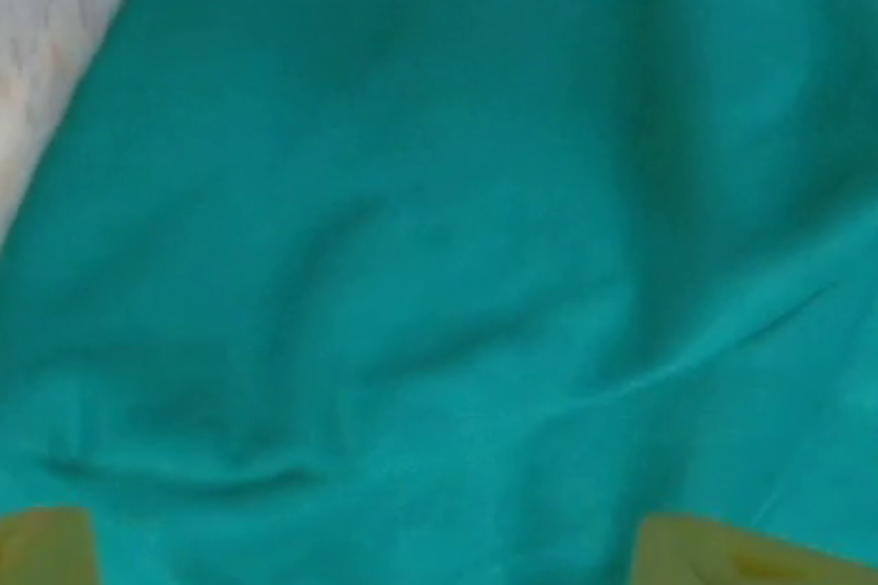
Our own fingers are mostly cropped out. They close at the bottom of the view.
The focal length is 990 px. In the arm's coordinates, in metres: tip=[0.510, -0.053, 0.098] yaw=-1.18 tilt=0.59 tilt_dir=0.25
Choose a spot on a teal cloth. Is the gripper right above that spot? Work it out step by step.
Teal cloth: at (475, 223)
Spot straight below the gripper: (321, 447)
Offset right in the picture: about 0.027 m
Offset up in the picture: about 0.040 m
Picture right, in the arm's axes = (cos(yaw), sin(yaw)) = (cos(-1.18), sin(-1.18)) = (0.381, -0.925)
Picture up, in the arm's axes = (-sin(yaw), cos(yaw)) = (0.925, 0.381)
Move = offset right * picture right + offset up * picture up = 0.027 * (0.381, -0.925) + 0.040 * (0.925, 0.381) = (0.047, -0.010) m
New position = tip + move = (0.510, -0.053) + (0.047, -0.010) = (0.557, -0.063) m
Length of the move = sqrt(0.047^2 + (-0.010)^2) = 0.048 m
Lined up (within 0.02 m)? 0.048 >= 0.02, so no
